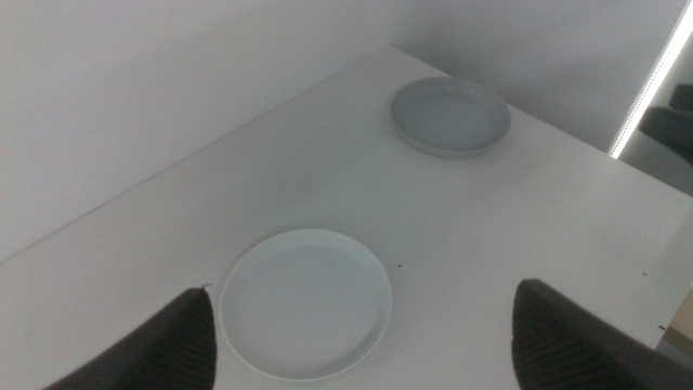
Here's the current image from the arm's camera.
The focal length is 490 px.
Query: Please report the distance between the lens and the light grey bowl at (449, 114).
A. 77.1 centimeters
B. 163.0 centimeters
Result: A
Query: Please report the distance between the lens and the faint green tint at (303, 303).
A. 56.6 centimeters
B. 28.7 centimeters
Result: A
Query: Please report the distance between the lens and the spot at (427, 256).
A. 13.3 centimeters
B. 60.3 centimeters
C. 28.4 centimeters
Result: B
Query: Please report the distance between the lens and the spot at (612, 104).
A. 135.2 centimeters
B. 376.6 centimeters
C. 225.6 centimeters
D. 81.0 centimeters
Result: D
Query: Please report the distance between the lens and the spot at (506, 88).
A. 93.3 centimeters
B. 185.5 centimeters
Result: A
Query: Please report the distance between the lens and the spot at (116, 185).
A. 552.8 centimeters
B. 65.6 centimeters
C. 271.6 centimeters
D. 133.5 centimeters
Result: B
